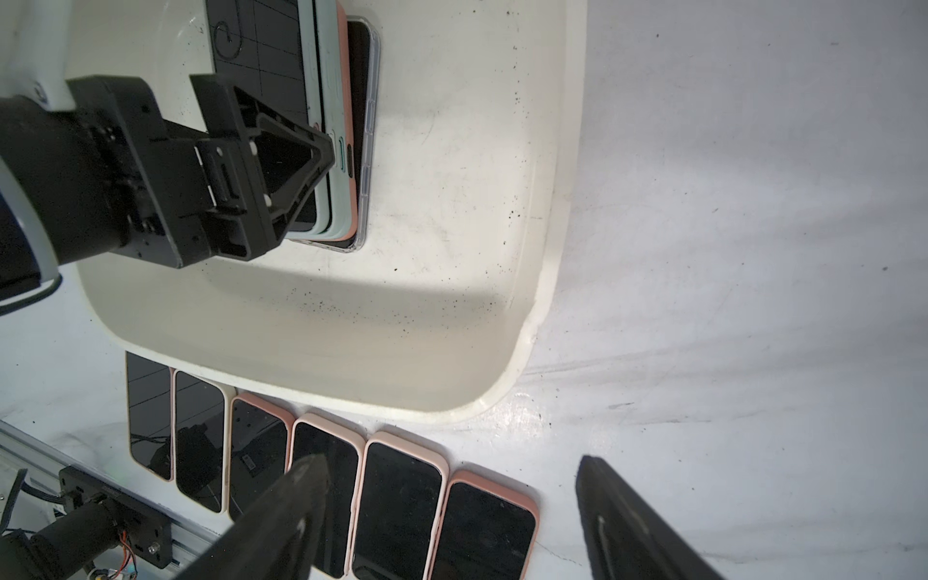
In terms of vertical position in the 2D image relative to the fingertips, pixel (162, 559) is further down.
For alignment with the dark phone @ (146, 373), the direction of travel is left.
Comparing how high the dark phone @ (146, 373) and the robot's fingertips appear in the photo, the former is higher.
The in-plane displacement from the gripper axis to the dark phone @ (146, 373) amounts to 0.342 metres left and 0.149 metres down.
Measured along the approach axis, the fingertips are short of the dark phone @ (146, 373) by 0.218 metres.
